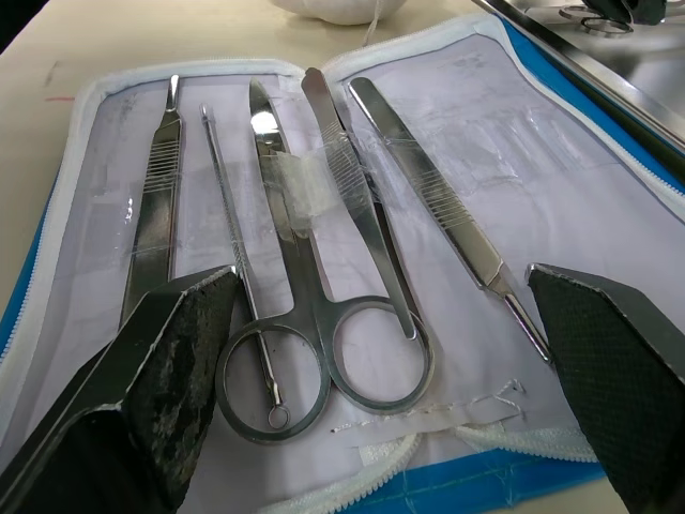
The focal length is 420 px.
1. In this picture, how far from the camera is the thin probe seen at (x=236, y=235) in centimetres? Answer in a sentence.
The distance from the camera to the thin probe seen at (x=236, y=235) comes out to 11.7 cm.
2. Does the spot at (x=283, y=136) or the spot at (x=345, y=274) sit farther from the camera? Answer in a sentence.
Of the pair the spot at (x=283, y=136) and the spot at (x=345, y=274), the one farther out is the spot at (x=283, y=136).
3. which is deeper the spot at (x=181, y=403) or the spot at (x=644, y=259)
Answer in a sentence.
Between the spot at (x=181, y=403) and the spot at (x=644, y=259), the object deeper in the scene is the spot at (x=644, y=259).
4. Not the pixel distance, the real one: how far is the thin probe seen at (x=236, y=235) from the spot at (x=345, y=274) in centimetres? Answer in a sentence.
Taking depth into account, the thin probe seen at (x=236, y=235) and the spot at (x=345, y=274) are 3.3 cm apart.
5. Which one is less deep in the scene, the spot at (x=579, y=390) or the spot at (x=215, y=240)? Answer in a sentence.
Weighing the spot at (x=579, y=390) against the spot at (x=215, y=240) for camera distance, the nearer is the spot at (x=579, y=390).
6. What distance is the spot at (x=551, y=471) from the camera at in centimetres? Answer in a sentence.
The range from the camera to the spot at (x=551, y=471) is 7.9 cm.
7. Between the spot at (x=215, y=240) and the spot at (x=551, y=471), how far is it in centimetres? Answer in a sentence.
distance from the spot at (x=551, y=471) to the spot at (x=215, y=240) is roughly 9.6 cm
